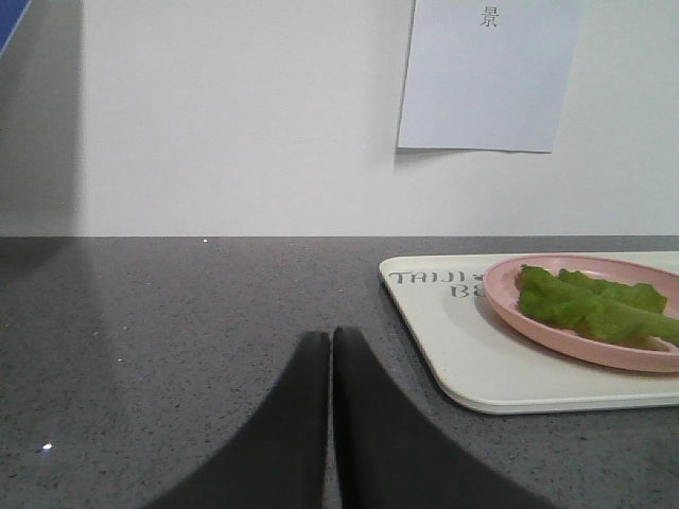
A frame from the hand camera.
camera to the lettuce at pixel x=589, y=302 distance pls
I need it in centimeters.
42.1 centimetres.
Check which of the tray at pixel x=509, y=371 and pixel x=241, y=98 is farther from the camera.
Pixel x=241, y=98.
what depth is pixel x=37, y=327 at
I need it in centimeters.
43.1 centimetres.
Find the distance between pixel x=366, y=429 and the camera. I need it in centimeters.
7.6 centimetres.
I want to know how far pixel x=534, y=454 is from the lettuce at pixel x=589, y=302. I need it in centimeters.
17.1 centimetres.
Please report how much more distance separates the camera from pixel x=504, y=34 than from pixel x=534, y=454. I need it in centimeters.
32.5 centimetres.
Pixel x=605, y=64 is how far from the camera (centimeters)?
64.8 centimetres.
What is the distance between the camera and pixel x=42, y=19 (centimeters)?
59.4 centimetres.
